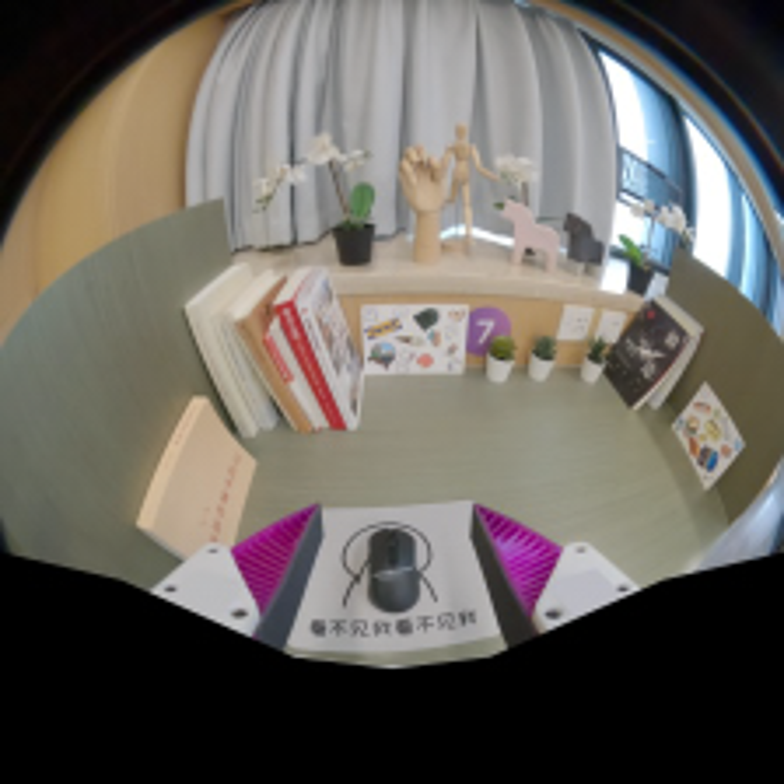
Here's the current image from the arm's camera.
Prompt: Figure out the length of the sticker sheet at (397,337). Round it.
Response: 8 inches.

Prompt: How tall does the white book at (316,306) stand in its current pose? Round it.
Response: 9 inches.

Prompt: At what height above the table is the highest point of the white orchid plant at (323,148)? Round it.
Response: 18 inches.

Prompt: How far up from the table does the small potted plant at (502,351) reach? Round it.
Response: 3 inches.

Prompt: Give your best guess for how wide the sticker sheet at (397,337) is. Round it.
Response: 5 inches.

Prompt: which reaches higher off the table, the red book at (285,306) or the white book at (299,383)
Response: The red book.

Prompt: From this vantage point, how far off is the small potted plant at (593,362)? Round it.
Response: 23 inches.

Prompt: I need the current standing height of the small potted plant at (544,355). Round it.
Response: 4 inches.

